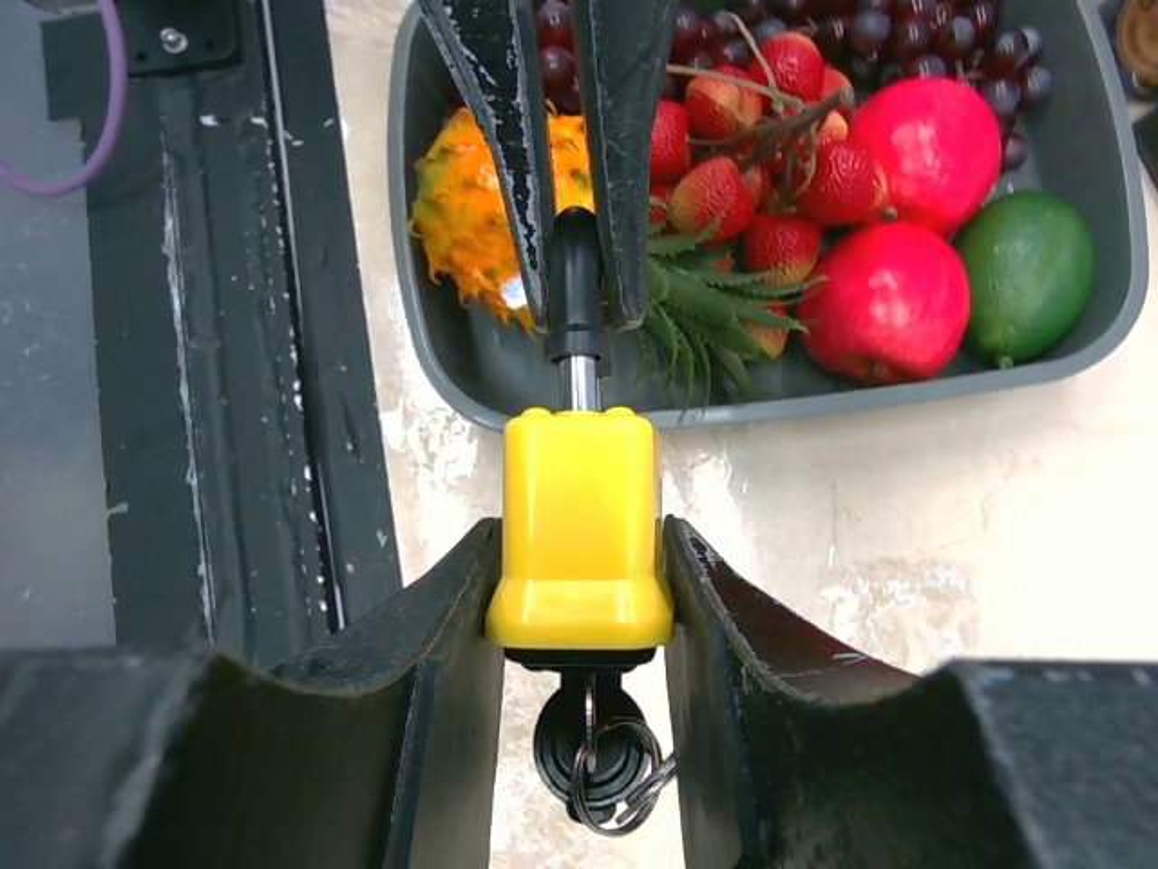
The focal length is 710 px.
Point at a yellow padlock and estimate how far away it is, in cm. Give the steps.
Position in the image: (581, 587)
Edge pixels: (579, 411), (579, 649)
Size in pixels = 649 − 411 = 238 px
Real size ≈ 3.5 cm
Depth = focal length × real size / size in pixels = 710 × 3.5 / 238 = 10.4 cm
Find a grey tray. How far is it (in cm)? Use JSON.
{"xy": [484, 366], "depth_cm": 38.7}
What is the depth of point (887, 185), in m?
0.332
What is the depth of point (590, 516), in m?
0.105
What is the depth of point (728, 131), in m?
0.340
